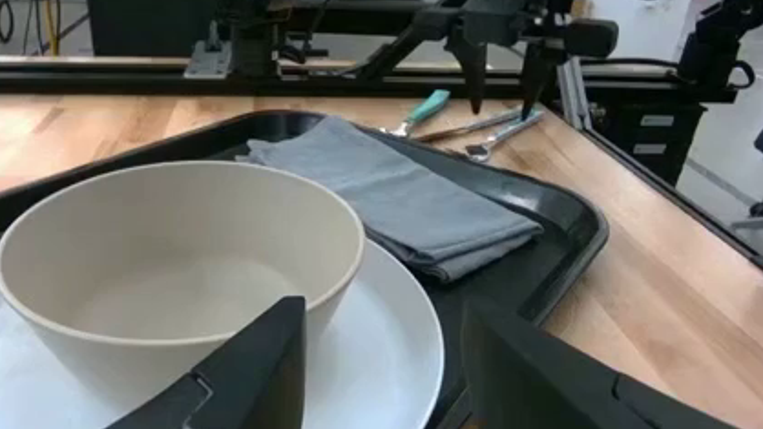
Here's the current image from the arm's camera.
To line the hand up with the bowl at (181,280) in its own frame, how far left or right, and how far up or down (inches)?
You'd move 3.9 inches left and 3.9 inches down.
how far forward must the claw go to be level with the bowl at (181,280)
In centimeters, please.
22.1 centimeters along the approach axis.
